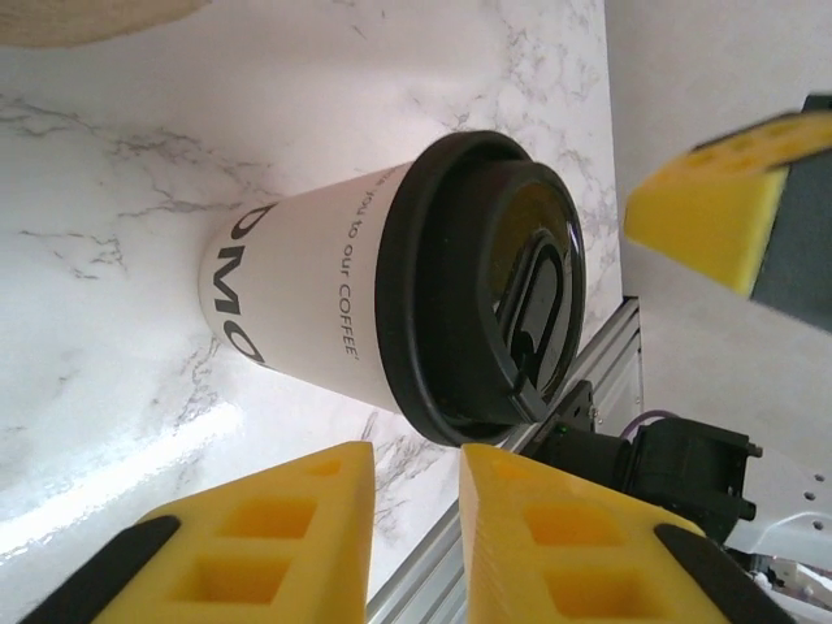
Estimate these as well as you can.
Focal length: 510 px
<question>Determine whether the round black lid is positioned to the right of the gripper in the frame. Answer yes or no.</question>
<answer>Yes.</answer>
<question>How far does the TCP still need to travel forward to reach the level of the round black lid?</question>
<answer>It's 33 millimetres.</answer>
<question>In the wrist-mounted camera's picture, how far above or below the tool's aim does the round black lid appear?</question>
<answer>23 millimetres up.</answer>
